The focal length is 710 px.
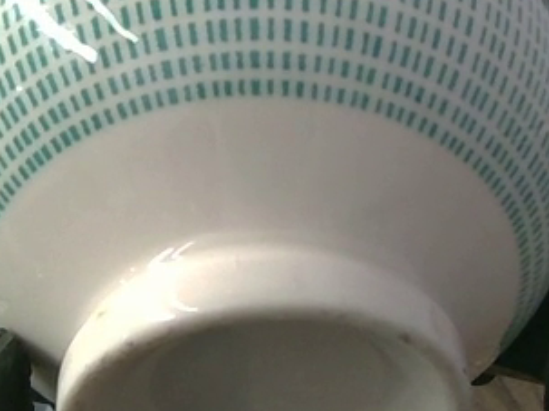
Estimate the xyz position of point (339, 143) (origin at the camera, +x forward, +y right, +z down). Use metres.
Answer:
(0.074, 0.007, -0.006)

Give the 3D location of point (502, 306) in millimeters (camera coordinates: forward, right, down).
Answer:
(96, 30, 13)

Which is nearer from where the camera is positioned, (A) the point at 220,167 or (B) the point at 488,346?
(A) the point at 220,167

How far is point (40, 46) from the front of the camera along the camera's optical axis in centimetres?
7.6

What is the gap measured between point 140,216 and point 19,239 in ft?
0.059

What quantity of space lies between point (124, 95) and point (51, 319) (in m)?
0.031

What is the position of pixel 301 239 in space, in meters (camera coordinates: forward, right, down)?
(0.074, 0.003, 0.003)

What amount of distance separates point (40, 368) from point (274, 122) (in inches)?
1.91

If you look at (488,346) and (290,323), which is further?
(488,346)

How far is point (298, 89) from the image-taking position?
0.072 m

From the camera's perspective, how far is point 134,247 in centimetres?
7.7

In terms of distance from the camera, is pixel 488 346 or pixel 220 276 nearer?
pixel 220 276

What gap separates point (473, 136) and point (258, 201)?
0.027m

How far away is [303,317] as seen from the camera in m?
0.073

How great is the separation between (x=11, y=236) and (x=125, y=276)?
0.055 feet

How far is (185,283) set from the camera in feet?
0.237

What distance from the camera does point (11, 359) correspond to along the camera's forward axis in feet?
0.308

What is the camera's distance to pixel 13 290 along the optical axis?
88mm

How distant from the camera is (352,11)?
7.2 cm

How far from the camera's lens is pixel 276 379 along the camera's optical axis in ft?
0.278
